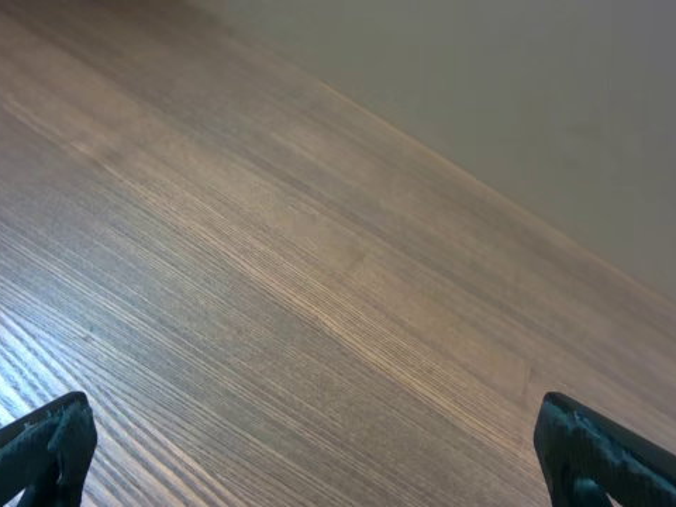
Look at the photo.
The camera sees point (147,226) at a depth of 312 mm.
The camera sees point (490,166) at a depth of 588 mm.
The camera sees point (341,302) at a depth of 340 mm.
